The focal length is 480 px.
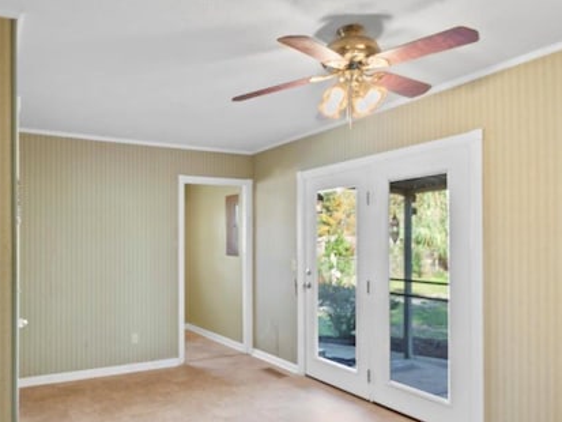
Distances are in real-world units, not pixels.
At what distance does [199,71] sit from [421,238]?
200cm

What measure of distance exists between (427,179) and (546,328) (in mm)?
1253

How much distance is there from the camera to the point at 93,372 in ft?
14.8

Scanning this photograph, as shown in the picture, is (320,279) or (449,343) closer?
(449,343)

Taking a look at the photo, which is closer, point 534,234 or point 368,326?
point 534,234

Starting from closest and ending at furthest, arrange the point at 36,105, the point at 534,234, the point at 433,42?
the point at 433,42 → the point at 534,234 → the point at 36,105

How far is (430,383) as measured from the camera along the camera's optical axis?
357 cm

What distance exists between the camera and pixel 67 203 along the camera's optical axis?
4.48m

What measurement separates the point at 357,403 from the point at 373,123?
2323mm

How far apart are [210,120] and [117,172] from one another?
4.12 ft

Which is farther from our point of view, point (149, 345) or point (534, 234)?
point (149, 345)

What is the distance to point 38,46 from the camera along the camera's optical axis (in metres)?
2.59

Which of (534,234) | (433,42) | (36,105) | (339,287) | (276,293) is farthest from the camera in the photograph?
(276,293)

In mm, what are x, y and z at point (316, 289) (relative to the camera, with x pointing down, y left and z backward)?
(760, -330, -4666)

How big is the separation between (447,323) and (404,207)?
91cm

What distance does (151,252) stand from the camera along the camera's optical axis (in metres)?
4.94

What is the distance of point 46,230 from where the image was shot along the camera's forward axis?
4361mm

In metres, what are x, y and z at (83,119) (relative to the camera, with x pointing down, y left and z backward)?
(-0.80, 1.72, -4.04)

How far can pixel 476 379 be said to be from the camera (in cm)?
324

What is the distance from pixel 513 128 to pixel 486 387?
1.64 meters

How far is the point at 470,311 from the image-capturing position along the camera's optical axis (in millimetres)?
3316

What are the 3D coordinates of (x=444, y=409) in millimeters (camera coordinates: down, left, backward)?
(1386, -1126, -3434)

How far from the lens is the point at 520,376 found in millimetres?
3029
